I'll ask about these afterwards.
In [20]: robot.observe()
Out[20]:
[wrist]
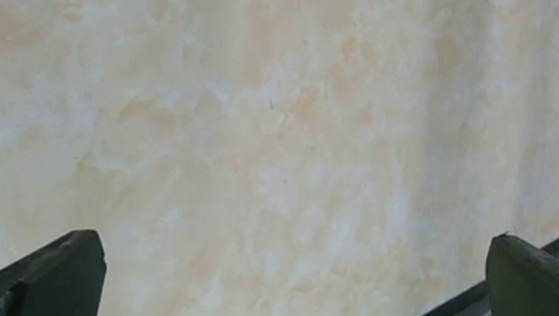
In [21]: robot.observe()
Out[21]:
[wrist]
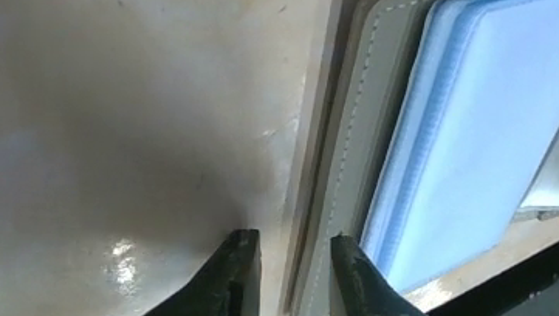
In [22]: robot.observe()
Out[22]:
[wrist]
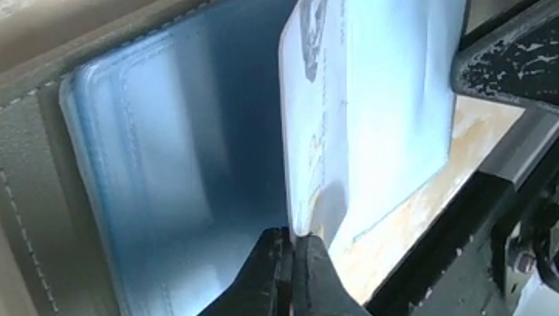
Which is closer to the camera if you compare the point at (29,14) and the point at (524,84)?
the point at (29,14)
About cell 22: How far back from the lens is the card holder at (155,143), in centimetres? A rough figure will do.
12 centimetres
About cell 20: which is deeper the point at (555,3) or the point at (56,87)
the point at (555,3)
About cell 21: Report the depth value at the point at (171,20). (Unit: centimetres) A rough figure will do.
10 centimetres
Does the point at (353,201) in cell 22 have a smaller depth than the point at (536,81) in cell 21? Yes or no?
no
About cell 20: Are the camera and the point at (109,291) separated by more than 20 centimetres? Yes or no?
yes
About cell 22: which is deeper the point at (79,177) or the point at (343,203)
the point at (343,203)
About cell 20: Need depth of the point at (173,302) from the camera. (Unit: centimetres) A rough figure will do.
32 centimetres
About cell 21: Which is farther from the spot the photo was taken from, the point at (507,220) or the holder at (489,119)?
the point at (507,220)
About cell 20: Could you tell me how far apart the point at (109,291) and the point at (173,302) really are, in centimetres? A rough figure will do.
4 centimetres
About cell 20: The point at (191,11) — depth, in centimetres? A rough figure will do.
30 centimetres
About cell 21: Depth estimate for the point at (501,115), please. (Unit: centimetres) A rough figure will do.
16 centimetres
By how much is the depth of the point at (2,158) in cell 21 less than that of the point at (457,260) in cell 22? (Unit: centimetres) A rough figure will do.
20 centimetres
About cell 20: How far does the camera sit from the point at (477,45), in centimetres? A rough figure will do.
53 centimetres
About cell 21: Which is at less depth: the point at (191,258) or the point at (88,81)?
the point at (88,81)
